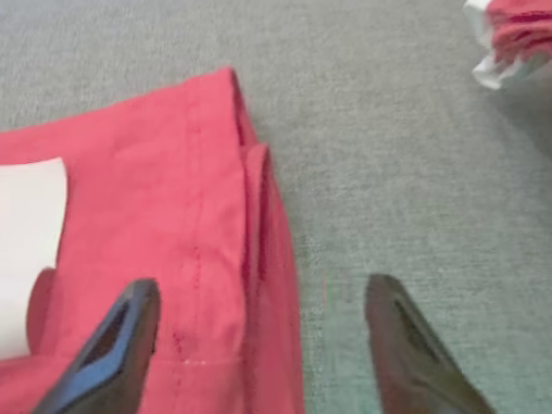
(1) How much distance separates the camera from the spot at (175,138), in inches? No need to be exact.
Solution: 6 in
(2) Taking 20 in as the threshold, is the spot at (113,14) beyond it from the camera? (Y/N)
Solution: N
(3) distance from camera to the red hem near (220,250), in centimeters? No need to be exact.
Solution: 13 cm
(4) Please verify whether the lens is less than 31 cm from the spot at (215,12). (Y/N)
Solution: Y
